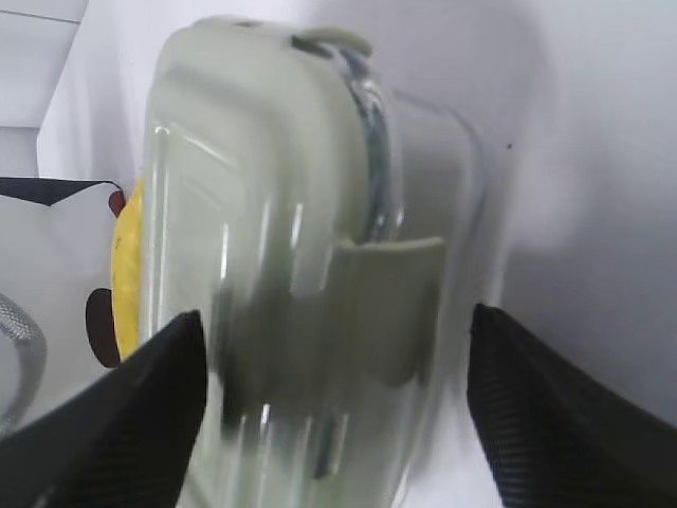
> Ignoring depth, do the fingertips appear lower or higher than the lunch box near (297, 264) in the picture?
In the picture, the fingertips appear lower than the lunch box near (297, 264).
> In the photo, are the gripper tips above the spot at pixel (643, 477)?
Yes.
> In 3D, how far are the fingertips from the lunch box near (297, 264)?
The lunch box near (297, 264) sits 28 mm from the gripper's fingertips.
